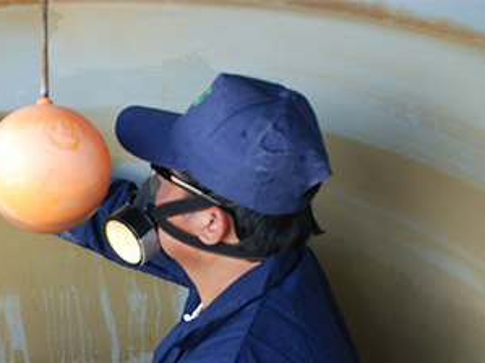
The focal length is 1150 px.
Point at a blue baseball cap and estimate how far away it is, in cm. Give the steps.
Position in the image: (237, 143)
Edge pixels: (117, 120), (328, 161)
Span in the image = √((328 − 117)² + (161 − 120)²) = 215 px
Real span ≈ 27.0 cm
Distance from the camera = focal length × real span / span in the image = 1150 × 27.0 / 215 = 144.4 cm
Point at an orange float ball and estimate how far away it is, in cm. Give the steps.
Position in the image: (46, 167)
Edge pixels: (12, 112), (80, 222)
Span in the image = √((80 − 12)² + (222 − 112)²) = 129 px
Real span ≈ 15.6 cm
Distance from the camera = focal length × real span / span in the image = 1150 × 15.6 / 129 = 139.1 cm
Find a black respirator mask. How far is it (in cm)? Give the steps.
Position in the image: (150, 217)
Edge pixels: (106, 224), (231, 213)
Span in the image = √((231 − 106)² + (224 − 213)²) = 125 px
Real span ≈ 17.0 cm
Distance from the camera = focal length × real span / span in the image = 1150 × 17.0 / 125 = 156.4 cm
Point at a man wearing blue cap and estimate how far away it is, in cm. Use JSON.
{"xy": [232, 334], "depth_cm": 148.8}
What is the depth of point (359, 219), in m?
1.781
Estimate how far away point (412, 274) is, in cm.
173.6
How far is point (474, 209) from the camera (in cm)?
162.1
